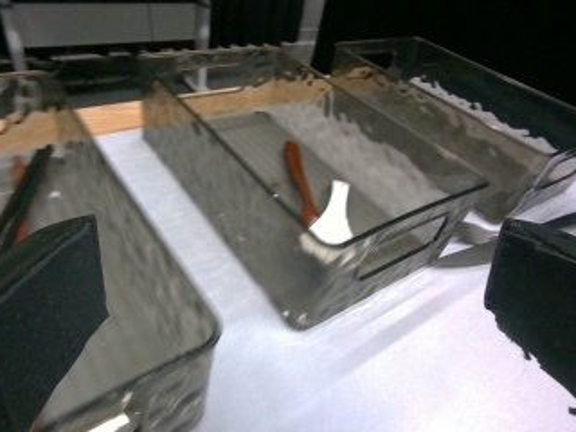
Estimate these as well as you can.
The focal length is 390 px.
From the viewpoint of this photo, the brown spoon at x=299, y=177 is 349 mm away.
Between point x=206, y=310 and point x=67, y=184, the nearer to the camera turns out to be point x=206, y=310.
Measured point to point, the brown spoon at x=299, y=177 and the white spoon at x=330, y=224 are 71 mm apart.
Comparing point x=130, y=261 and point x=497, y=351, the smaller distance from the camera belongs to point x=130, y=261.
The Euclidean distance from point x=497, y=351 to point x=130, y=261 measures 241 mm.
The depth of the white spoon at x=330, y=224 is 295 mm.
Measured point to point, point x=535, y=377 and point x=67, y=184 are 353 mm apart.
